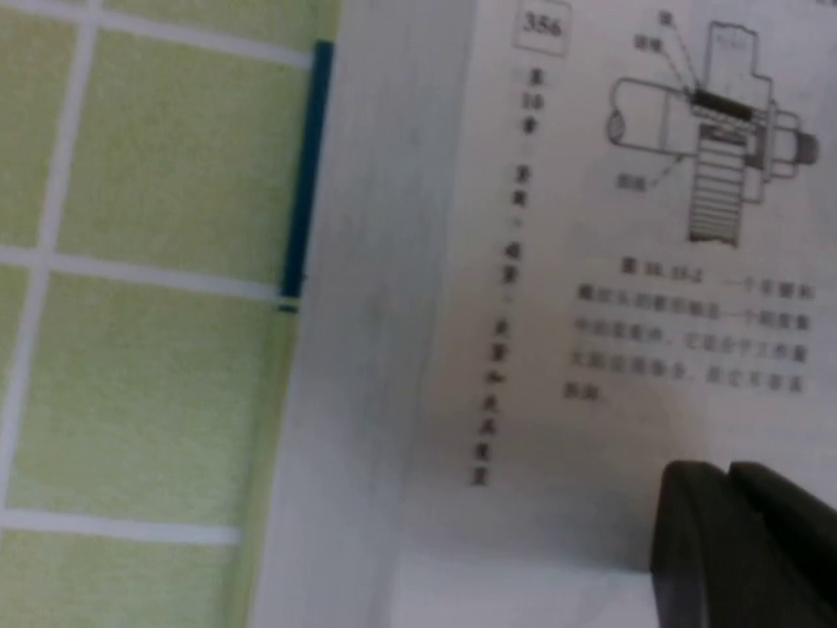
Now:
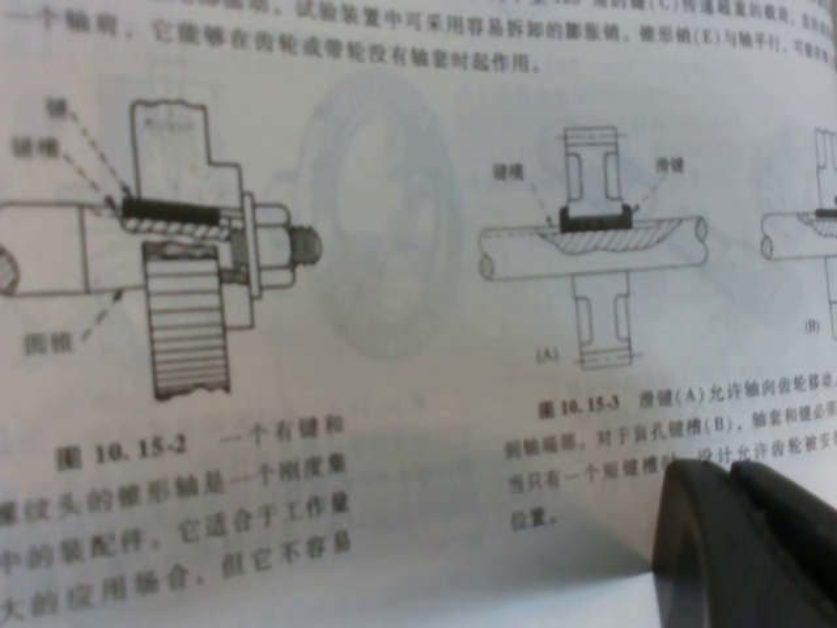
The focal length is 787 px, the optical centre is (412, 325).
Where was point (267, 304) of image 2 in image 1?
[773, 187]
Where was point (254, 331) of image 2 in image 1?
[761, 206]
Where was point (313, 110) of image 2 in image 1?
[832, 48]
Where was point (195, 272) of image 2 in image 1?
[729, 153]
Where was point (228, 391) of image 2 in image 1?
[735, 247]
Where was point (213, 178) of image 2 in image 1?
[753, 86]
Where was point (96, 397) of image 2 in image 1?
[652, 227]
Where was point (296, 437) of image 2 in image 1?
[776, 295]
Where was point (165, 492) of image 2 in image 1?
[682, 308]
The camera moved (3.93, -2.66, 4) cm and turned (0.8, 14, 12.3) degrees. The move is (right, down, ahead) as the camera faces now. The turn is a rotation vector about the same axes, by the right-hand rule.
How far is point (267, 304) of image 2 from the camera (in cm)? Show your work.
In image 1: (773, 187)
Lens distortion: small
With the camera's turn undone = (773, 187) rotated by (-0.8, -14, -12.3) degrees = (528, 159)
Disparity in x = 528 - 267 = 261 px
Pixels from centre = 528 - 412 = 116 px
Depth = (focal length * move right - pixels from centre * move ahead) / disparity = (787 * 3.93 - 116 * 4) / 261 = (3092.91 - 464) / 261 = 2628.91 / 261 = 10.1 cm
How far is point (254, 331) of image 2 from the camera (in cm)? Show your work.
In image 1: (761, 206)
Lens distortion: small
With the camera's turn undone = (761, 206) rotated by (-0.8, -14, -12.3) degrees = (521, 178)
Disparity in x = 521 - 254 = 267 px
Pixels from centre = 521 - 412 = 109 px
Depth = (focal length * move right - pixels from centre * move ahead) / disparity = (787 * 3.93 - 109 * 4) / 267 = (3092.91 - 436) / 267 = 2656.91 / 267 = 10.0 cm
